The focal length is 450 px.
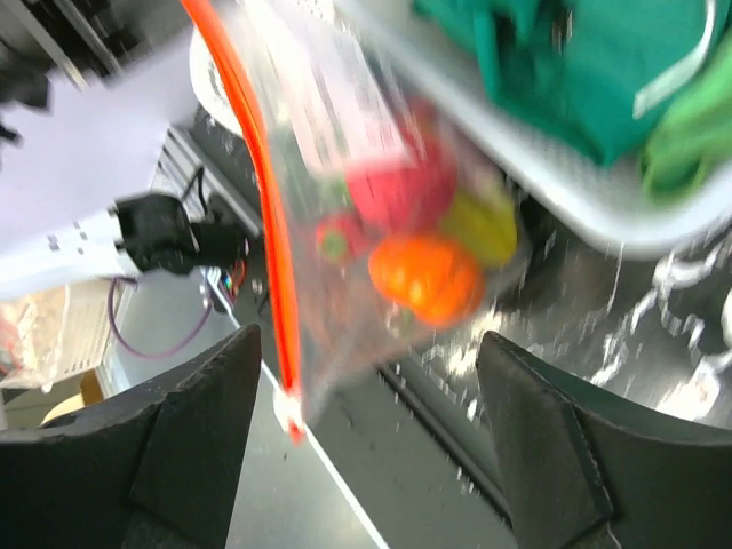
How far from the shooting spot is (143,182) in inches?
31.36

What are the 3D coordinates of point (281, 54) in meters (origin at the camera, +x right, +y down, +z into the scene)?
(-0.043, -0.110, 0.216)

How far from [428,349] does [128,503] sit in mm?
347

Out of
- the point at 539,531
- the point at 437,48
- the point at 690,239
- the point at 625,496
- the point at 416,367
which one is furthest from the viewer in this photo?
the point at 416,367

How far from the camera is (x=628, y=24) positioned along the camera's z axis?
223mm

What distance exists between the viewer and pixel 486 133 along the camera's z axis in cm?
25.3

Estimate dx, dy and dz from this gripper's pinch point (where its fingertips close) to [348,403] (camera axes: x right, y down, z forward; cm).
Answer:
(-2.1, 10.8, 31.3)

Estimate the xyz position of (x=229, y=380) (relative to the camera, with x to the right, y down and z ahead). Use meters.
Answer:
(-0.037, 0.026, 0.118)

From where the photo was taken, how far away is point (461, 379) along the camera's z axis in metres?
0.381

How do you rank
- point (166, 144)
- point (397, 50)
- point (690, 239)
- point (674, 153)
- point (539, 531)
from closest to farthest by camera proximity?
point (539, 531), point (690, 239), point (674, 153), point (397, 50), point (166, 144)

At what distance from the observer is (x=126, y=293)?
85.7 centimetres

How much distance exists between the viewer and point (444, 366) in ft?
1.284

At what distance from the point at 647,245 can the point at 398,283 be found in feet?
0.399

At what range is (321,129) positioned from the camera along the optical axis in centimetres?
21.1

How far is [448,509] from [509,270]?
215 mm

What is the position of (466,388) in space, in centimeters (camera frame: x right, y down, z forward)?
(8.0, 9.2, 37.7)

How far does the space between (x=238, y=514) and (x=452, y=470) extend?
0.355 meters

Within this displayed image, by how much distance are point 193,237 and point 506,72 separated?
0.397 m

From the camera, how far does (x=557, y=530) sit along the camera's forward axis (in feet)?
0.278

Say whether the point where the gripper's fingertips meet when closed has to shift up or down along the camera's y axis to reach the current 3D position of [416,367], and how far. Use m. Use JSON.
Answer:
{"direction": "down", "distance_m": 0.062}

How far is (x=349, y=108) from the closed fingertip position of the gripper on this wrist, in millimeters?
123

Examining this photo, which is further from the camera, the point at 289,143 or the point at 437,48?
the point at 437,48

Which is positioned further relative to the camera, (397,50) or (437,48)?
(437,48)

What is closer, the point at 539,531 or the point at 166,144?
the point at 539,531

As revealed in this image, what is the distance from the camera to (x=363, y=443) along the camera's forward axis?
44.7 centimetres

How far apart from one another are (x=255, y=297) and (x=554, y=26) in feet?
1.437

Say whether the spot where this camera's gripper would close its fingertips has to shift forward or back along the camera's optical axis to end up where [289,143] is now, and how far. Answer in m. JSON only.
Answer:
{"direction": "forward", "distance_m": 0.054}
